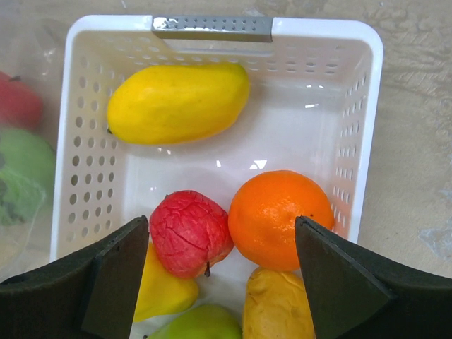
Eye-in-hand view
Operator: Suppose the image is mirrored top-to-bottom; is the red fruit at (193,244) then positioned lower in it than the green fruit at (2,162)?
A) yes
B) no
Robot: B) no
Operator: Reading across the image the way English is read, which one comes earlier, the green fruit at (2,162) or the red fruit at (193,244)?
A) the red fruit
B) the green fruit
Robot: B) the green fruit
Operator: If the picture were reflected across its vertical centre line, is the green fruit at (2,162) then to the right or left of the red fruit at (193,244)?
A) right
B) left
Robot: A) right
